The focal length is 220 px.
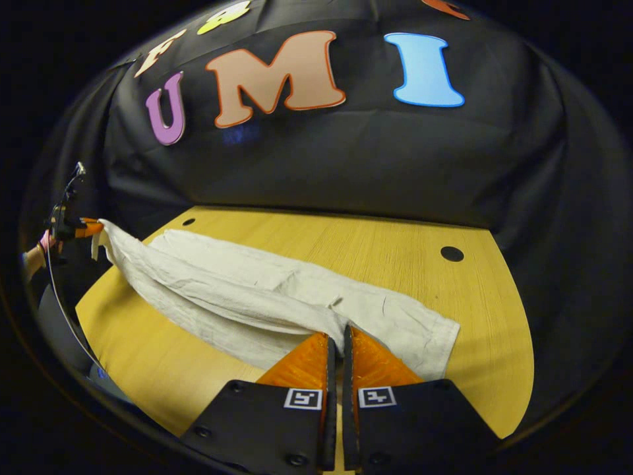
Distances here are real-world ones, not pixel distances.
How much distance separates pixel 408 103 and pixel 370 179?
0.815ft

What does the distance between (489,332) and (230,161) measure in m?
0.806

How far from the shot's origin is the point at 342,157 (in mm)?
504

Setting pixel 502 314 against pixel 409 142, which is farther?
pixel 409 142

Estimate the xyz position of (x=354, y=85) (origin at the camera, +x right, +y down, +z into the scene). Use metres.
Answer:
(0.078, -0.420, 0.386)

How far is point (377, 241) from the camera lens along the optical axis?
0.507 metres

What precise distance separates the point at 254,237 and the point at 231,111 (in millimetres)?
433

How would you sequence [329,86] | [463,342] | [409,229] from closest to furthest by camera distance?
[463,342] < [329,86] < [409,229]

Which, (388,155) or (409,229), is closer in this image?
(388,155)

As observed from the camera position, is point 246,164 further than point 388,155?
Yes

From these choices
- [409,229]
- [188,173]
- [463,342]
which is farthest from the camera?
[188,173]

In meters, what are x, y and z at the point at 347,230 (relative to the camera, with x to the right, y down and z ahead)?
(0.083, -0.021, 0.563)

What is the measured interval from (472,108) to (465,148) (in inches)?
5.05

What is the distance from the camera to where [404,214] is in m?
0.545

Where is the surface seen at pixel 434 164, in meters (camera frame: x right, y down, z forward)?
(0.279, -0.204, 0.432)

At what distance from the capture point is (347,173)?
0.525m

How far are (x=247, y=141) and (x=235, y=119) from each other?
0.300 feet

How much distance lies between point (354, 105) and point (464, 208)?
41.8cm

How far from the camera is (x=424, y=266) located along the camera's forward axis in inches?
15.93

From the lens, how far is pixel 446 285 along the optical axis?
34.7 centimetres

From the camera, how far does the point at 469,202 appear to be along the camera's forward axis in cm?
45.1

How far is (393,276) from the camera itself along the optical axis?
0.393 meters

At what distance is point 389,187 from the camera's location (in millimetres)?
511
